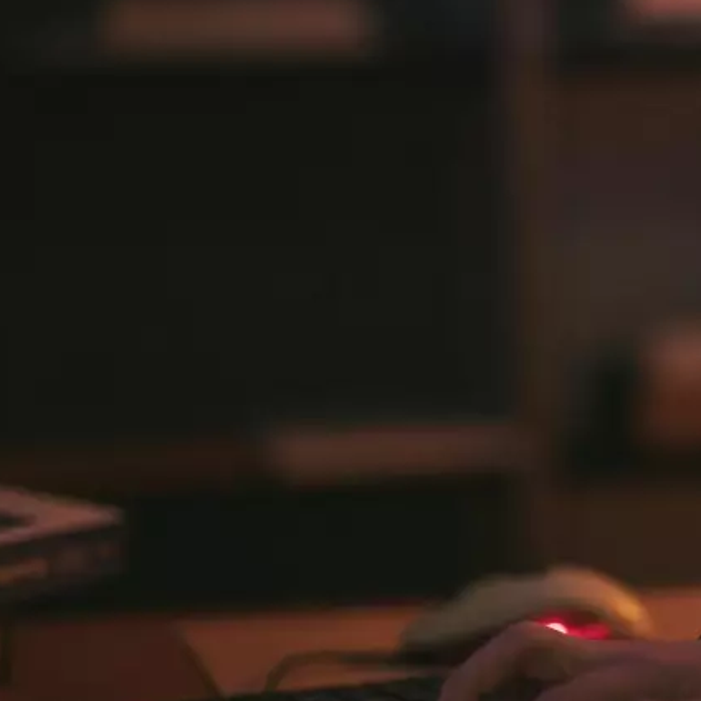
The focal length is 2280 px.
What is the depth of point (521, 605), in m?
1.093
